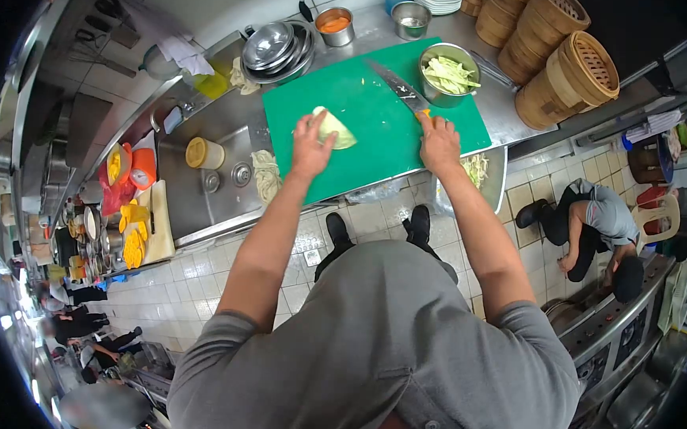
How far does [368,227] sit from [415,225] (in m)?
0.291

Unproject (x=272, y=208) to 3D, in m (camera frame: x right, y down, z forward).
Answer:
(-0.141, -0.012, 0.472)

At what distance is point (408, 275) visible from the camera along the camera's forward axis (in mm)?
333

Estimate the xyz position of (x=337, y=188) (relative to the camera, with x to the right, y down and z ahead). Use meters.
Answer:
(-0.017, -0.070, 0.641)

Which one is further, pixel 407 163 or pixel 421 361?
pixel 407 163

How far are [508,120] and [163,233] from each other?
127.8 centimetres

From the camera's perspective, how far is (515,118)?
1.811 ft

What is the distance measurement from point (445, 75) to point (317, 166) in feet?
1.276

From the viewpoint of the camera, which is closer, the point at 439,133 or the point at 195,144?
the point at 439,133

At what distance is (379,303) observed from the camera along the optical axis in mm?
274

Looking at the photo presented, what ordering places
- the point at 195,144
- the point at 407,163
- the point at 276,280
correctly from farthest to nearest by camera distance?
the point at 195,144
the point at 407,163
the point at 276,280

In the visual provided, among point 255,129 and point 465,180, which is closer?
point 465,180

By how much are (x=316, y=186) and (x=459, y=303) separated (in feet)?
1.532

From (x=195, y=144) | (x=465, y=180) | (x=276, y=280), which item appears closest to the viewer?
(x=276, y=280)

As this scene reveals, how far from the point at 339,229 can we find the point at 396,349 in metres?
1.305

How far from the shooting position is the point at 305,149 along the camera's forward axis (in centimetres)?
53.6

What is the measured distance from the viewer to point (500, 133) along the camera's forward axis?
567 mm

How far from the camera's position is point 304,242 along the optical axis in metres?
1.579

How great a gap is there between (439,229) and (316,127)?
3.752 feet

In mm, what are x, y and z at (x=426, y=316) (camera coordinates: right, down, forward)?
(97, 122, 258)

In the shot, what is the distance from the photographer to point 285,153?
2.133ft

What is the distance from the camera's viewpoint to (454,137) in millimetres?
503

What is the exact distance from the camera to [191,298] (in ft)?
6.234
